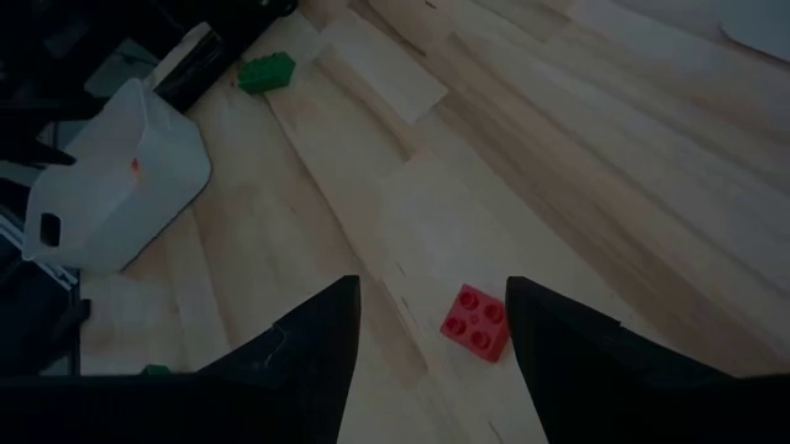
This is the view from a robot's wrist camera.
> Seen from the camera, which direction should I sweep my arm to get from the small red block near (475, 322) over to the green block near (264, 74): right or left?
left
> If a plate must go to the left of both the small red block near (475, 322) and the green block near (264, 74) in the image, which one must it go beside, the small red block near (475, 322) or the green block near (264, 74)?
the green block
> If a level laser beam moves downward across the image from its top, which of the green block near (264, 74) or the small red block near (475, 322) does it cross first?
the green block
